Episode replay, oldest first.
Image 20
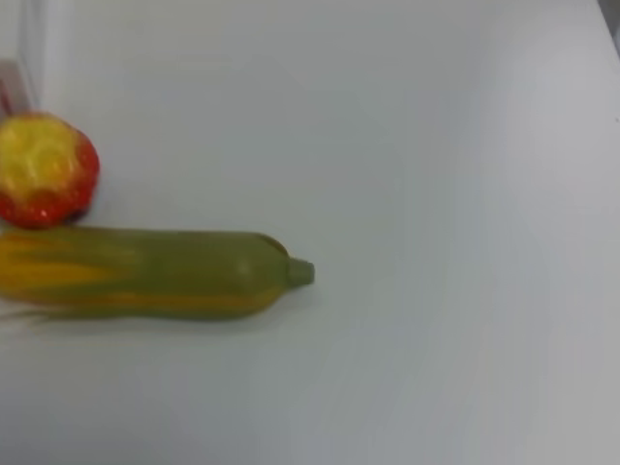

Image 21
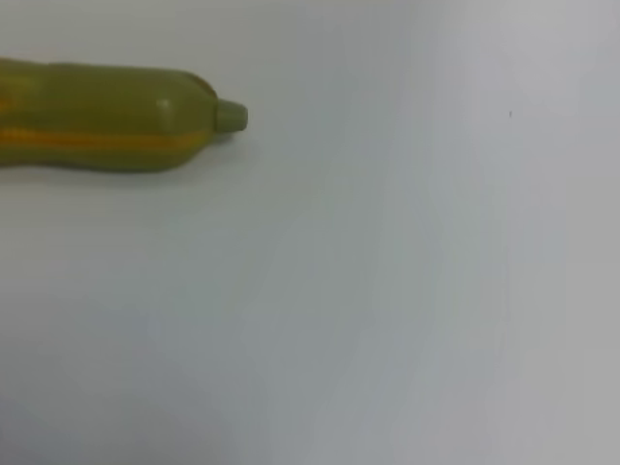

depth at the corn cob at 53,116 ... 38.4 cm.
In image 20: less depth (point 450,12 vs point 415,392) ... Point 415,392.
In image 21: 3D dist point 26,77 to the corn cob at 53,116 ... 2.2 cm.
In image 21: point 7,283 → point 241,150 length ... 13.0 cm.
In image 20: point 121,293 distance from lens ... 45.4 cm.
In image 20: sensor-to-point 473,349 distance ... 46.1 cm.
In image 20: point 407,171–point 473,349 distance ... 12.3 cm.
